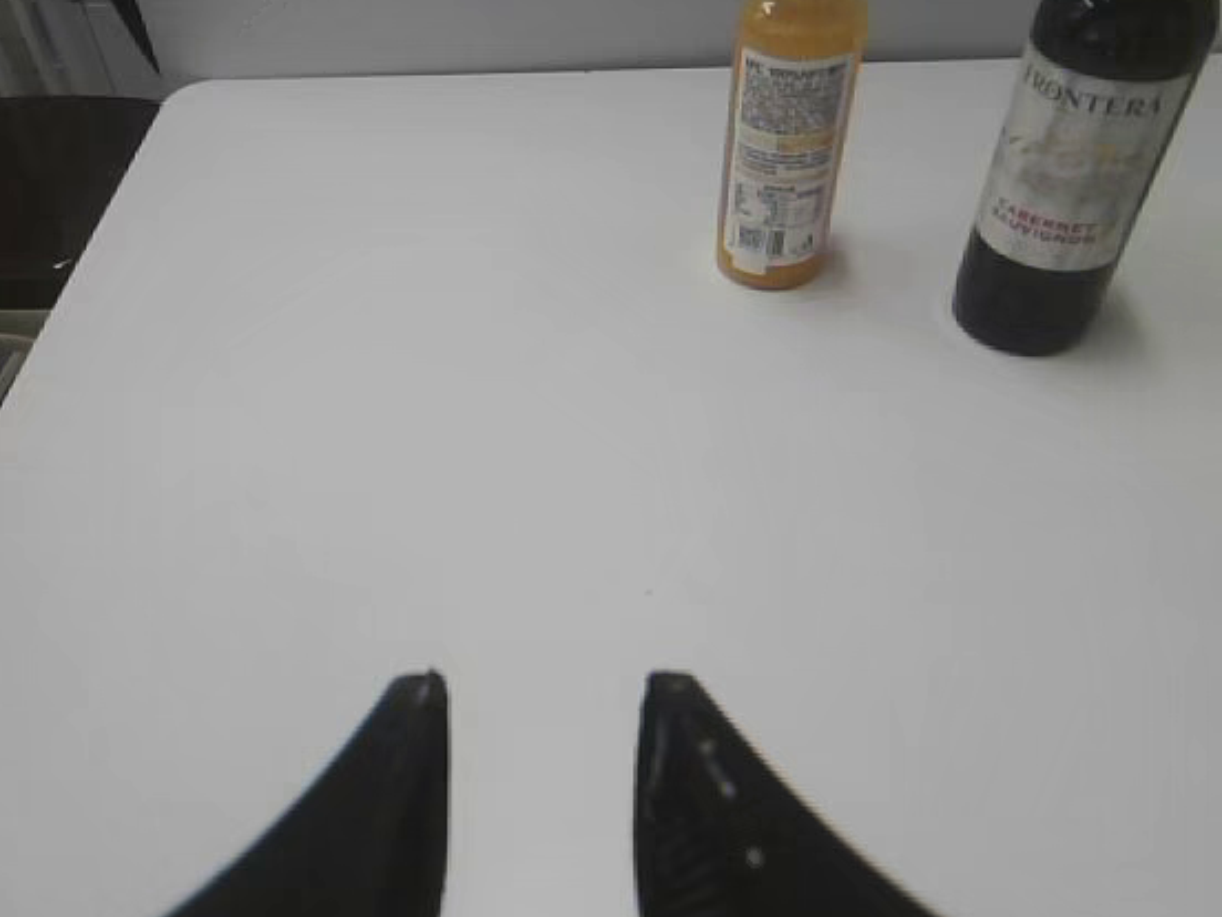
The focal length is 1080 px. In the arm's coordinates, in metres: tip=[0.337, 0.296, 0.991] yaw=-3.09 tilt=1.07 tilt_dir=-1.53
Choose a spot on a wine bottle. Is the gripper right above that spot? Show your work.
Wine bottle: at (1079, 153)
Spot straight below the gripper: below the picture
Offset right in the picture ~ 0.186 m
Offset up in the picture ~ 0.268 m
Picture right, in the arm's axes = (cos(yaw), sin(yaw)) = (cos(-3.09), sin(-3.09)) = (-0.999, -0.052)
Picture up, in the arm's axes = (-sin(yaw), cos(yaw)) = (0.052, -0.999)
Move = offset right * picture right + offset up * picture up = 0.186 * (-0.999, -0.052) + 0.268 * (0.052, -0.999) = (-0.172, -0.277) m
Goal = tip + move = (0.337, 0.296) + (-0.172, -0.277) = (0.165, 0.019) m
Length of the move = sqrt((-0.172)**2 + (-0.277)**2) = 0.326 m
Lined up (within 0.02 m)? 0.326 >= 0.02, so no
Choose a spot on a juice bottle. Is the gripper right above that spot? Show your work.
Juice bottle: at (791, 129)
Spot straight below the gripper: below the picture
Offset right in the picture ~ 0.099 m
Offset up in the picture ~ 0.306 m
Picture right, in the arm's axes = (cos(yaw), sin(yaw)) = (cos(-3.09), sin(-3.09)) = (-0.999, -0.052)
Picture up, in the arm's axes = (-sin(yaw), cos(yaw)) = (0.052, -0.999)
Move = offset right * picture right + offset up * picture up = 0.099 * (-0.999, -0.052) + 0.306 * (0.052, -0.999) = (-0.083, -0.311) m
Goal = tip + move = (0.337, 0.296) + (-0.083, -0.311) = (0.254, -0.015) m
Length of the move = sqrt((-0.083)**2 + (-0.311)**2) = 0.322 m
Lined up (within 0.02 m)? 0.322 >= 0.02, so no
